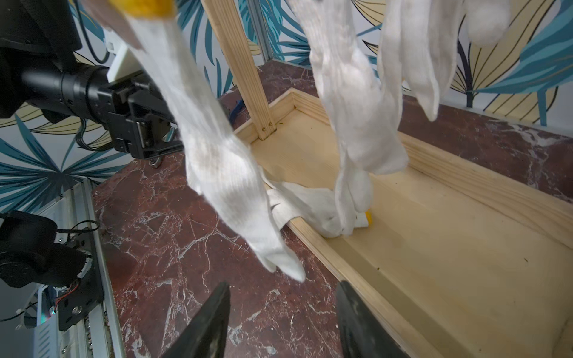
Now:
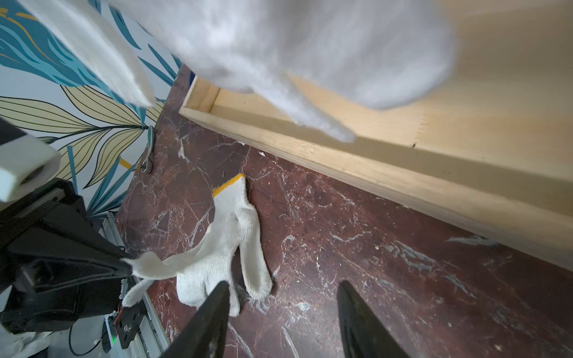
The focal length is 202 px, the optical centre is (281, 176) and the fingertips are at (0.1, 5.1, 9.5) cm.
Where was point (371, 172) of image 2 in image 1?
[354, 279]
